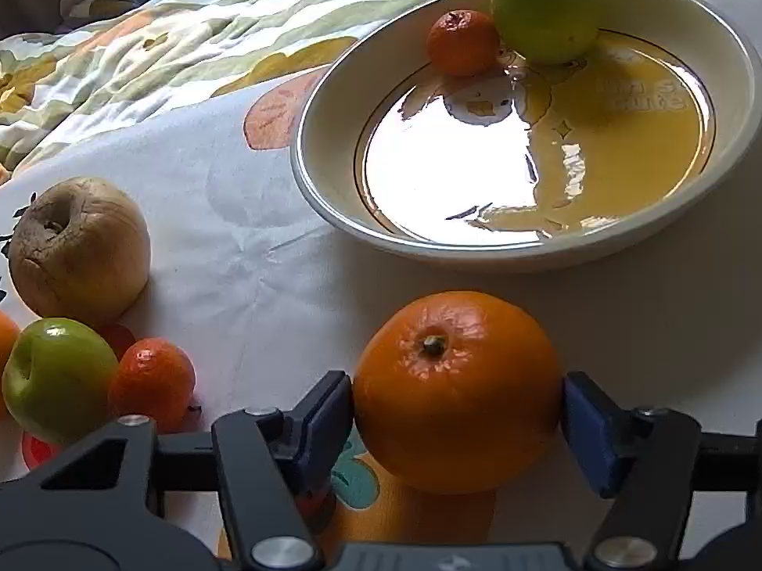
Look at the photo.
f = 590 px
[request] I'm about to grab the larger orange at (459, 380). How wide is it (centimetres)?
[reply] 4.7 centimetres
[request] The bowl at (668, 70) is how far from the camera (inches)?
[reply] 10.0 inches
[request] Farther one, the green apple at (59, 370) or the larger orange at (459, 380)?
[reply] the green apple
